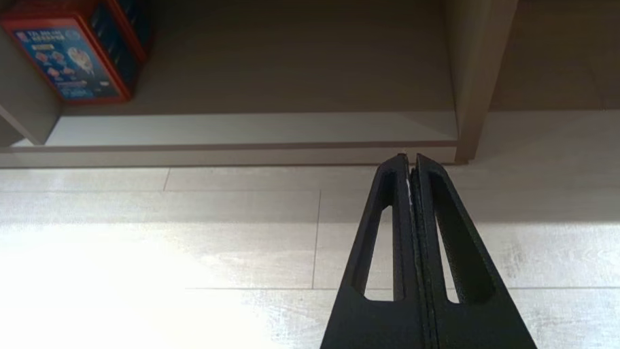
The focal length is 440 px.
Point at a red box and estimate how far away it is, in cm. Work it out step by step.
Location: (62, 27)
Endpoints: (41, 74), (113, 17)
Apparent span = sqrt((113 - 41)**2 + (74 - 17)**2) = 92 px
Actual span ~ 16.7 cm
Depth = focal length * actual span / apparent span = 440 * 16.7 / 92 = 79.9 cm
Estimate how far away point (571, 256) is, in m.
0.763
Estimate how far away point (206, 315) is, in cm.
72.3
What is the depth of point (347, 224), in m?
0.805
